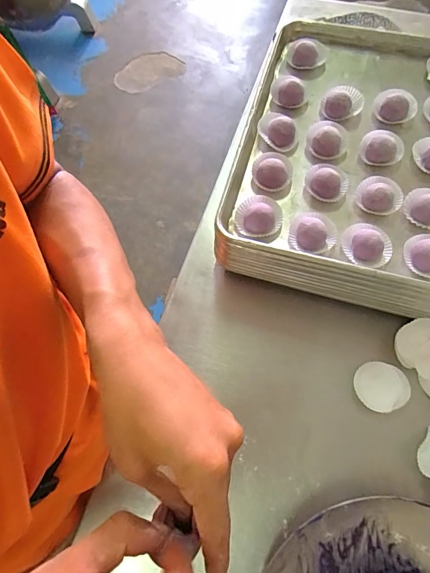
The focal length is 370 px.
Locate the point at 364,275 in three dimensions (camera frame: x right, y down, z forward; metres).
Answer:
(0.178, -0.013, 0.442)

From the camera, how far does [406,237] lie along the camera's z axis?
47.7cm

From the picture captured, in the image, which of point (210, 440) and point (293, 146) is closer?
point (210, 440)

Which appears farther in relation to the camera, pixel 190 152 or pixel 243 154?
pixel 190 152

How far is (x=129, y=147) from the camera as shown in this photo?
1740 millimetres

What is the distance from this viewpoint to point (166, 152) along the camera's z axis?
169.6 centimetres

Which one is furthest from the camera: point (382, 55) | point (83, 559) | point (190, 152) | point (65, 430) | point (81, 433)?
point (190, 152)

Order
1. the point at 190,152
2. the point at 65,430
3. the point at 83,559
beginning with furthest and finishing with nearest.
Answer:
the point at 190,152 > the point at 65,430 > the point at 83,559

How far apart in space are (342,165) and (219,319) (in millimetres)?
281

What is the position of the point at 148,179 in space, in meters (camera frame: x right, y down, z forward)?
(-0.296, -0.485, 1.690)

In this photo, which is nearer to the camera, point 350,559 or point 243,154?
point 350,559

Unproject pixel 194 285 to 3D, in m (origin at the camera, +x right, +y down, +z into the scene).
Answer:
(-0.029, -0.003, 0.570)

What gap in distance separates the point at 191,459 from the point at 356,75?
0.606m

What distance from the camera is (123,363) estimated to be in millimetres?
221

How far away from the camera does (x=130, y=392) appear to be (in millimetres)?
211

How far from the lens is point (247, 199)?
48.9cm

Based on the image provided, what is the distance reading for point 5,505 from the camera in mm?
297

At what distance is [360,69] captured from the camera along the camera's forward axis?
22.55 inches

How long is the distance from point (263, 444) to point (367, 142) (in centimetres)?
43.3

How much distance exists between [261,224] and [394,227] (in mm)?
176

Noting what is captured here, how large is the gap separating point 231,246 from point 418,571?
0.420 metres

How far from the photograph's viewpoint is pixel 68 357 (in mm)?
327

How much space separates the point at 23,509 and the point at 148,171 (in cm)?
154.9
